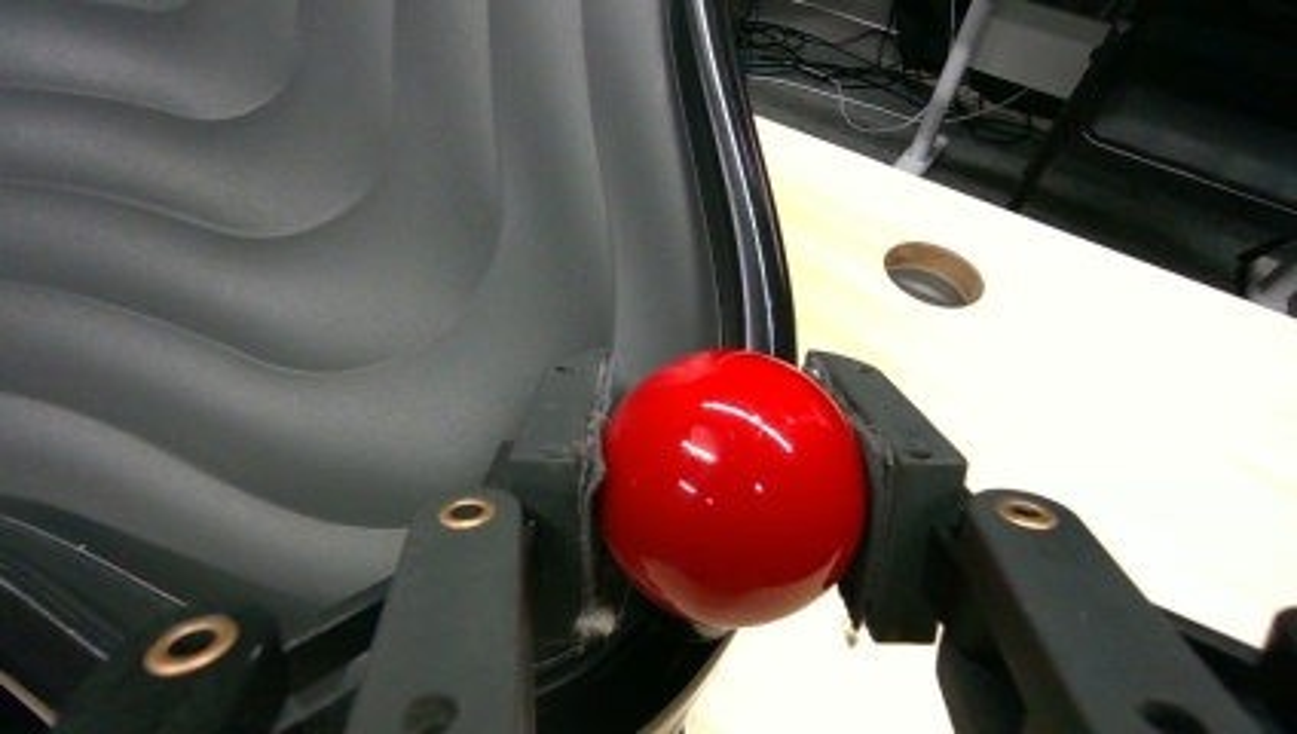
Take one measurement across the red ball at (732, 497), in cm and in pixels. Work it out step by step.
True size ≈ 3.5 cm
Opposite edges: (732, 353), (732, 625)
Size in pixels = 625 - 353 = 272 px
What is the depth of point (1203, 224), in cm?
149.5
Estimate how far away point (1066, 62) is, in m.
1.296
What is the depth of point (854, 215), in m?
0.361
